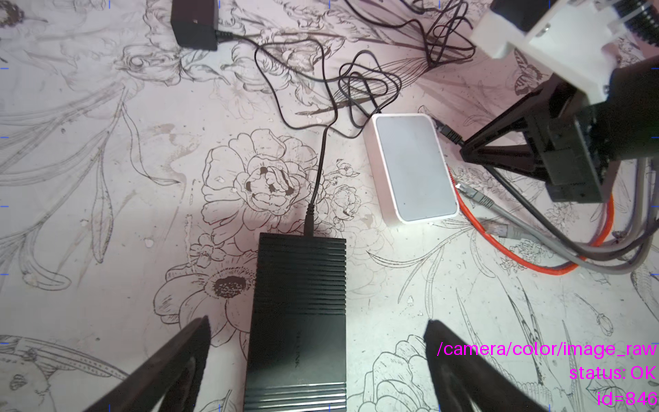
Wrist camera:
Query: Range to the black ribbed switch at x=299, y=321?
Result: 0.157 meters
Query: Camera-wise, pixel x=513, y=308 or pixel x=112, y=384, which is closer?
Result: pixel x=112, y=384
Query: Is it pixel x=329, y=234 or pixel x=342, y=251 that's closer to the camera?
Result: pixel x=342, y=251
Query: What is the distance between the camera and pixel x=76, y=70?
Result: 0.190 meters
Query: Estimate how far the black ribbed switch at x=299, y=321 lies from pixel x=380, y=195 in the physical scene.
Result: 0.126 meters
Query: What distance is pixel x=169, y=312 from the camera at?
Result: 0.162 meters
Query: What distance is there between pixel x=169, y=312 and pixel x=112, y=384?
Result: 0.046 meters
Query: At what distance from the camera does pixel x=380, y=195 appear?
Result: 0.221 meters
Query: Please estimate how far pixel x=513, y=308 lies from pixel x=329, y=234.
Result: 0.200 meters
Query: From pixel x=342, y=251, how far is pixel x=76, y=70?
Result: 0.256 meters
